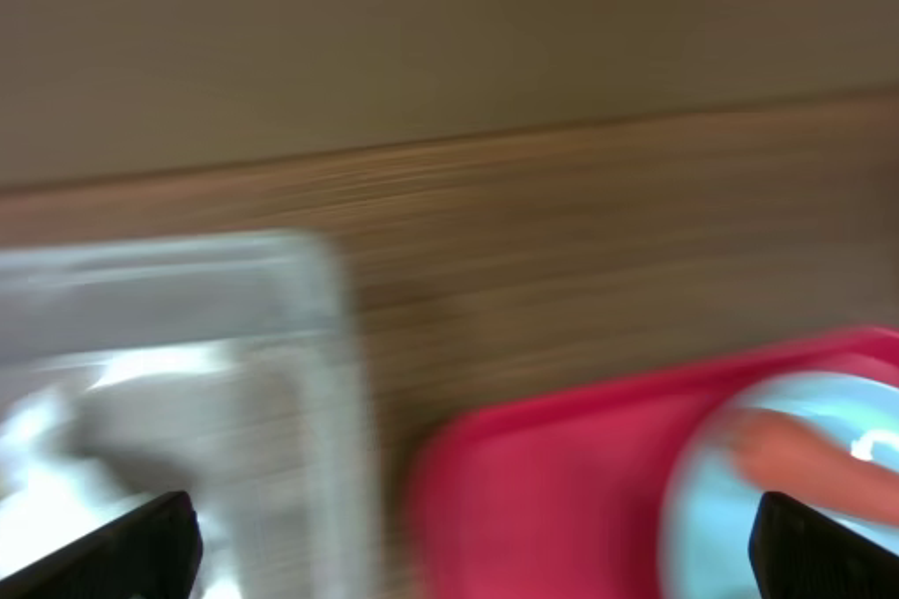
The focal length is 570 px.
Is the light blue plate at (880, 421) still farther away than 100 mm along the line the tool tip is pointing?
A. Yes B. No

A

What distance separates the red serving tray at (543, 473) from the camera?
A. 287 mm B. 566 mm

A

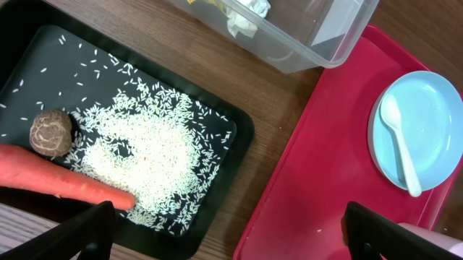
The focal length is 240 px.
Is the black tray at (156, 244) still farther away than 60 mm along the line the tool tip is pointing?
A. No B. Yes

B

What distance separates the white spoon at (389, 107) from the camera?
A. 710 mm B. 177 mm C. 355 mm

C

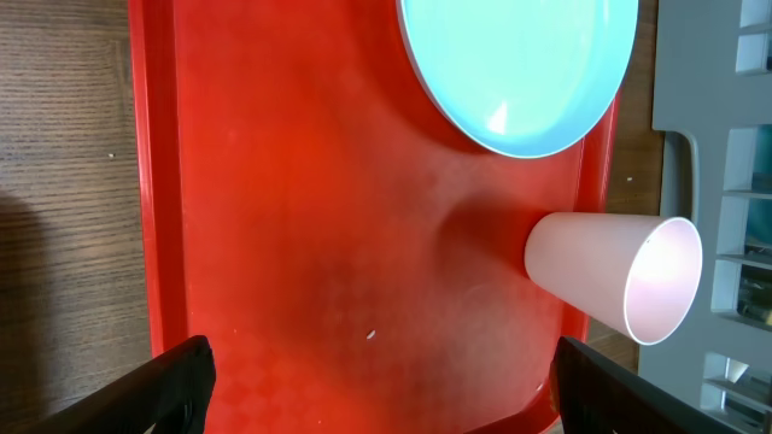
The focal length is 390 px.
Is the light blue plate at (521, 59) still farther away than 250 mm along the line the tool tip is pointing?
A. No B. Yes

A

